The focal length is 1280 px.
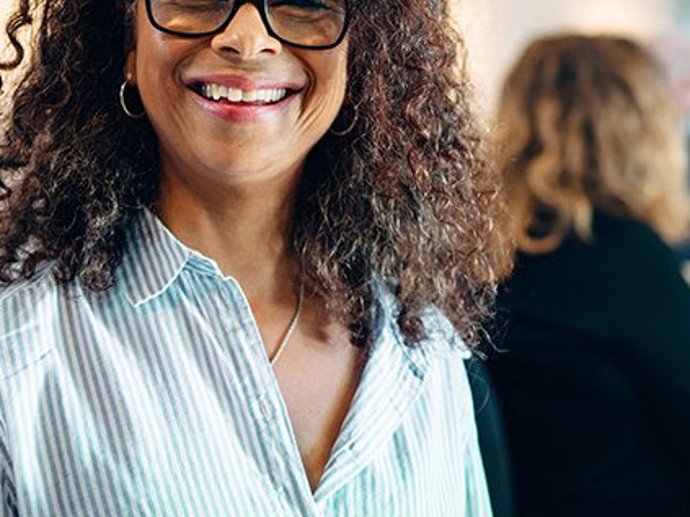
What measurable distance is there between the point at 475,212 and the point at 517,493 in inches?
25.4

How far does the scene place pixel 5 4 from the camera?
5629 mm

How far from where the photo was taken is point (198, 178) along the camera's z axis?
1.15 m

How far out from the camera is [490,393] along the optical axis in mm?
1433

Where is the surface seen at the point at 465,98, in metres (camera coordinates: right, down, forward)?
(0.13, -0.17, 1.37)

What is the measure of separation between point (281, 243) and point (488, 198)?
0.29 metres

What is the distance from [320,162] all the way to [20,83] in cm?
29

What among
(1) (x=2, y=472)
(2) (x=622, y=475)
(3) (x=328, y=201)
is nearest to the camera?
(1) (x=2, y=472)

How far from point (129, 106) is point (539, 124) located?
39.4 inches

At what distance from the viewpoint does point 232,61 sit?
3.55ft

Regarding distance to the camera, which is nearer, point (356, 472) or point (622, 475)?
point (356, 472)

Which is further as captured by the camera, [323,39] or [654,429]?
[654,429]

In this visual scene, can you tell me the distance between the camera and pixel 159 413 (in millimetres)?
1071

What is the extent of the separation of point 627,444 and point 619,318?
18 centimetres

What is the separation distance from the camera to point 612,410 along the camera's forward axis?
1833mm

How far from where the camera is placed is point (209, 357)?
1.11 m

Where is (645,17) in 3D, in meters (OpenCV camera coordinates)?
(1.56, -1.26, 6.54)

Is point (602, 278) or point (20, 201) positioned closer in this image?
point (20, 201)

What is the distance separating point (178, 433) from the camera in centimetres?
107

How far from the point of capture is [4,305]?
1.07 m

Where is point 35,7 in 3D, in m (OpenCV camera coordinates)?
(-0.30, -0.24, 1.25)

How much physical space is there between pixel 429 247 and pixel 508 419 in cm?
66

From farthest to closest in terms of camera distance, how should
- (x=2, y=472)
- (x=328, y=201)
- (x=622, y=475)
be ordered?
(x=622, y=475) > (x=328, y=201) > (x=2, y=472)
